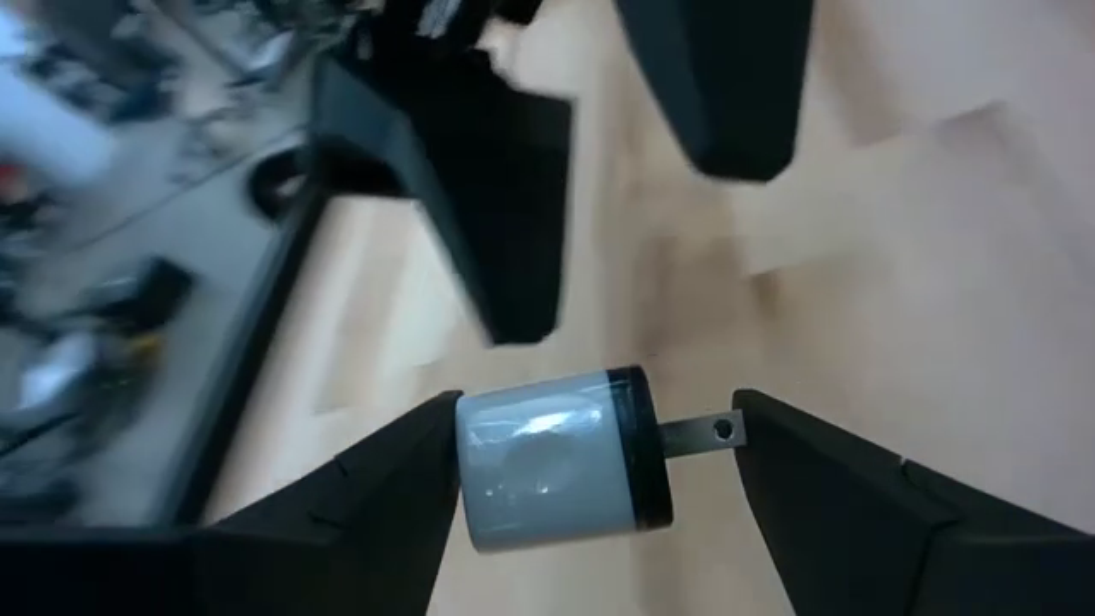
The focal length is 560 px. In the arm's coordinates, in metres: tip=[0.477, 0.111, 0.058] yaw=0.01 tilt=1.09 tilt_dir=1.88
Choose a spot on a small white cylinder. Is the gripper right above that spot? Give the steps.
Small white cylinder: at (548, 461)
Spot straight below the gripper: (603, 409)
Error right in the picture ≈ -0.003 m
Error up in the picture ≈ -0.016 m
Picture right, in the arm's axes = (cos(yaw), sin(yaw)) = (cos(0.01), sin(0.01)) = (1.000, 0.010)
Picture up, in the arm's axes = (-sin(yaw), cos(yaw)) = (-0.010, 1.000)
Move = error right × picture right + error up × picture up = -0.003 × (1.000, 0.010) + (-0.016) × (-0.010, 1.000) = (-0.003, -0.016) m
Goal = tip + move = (0.477, 0.111) + (-0.003, -0.016) = (0.474, 0.095) m
Distance to move = √((-0.003)² + (-0.016)²) = 0.016 m
Lined up (within 0.02 m)? 0.016 < 0.02, so yes
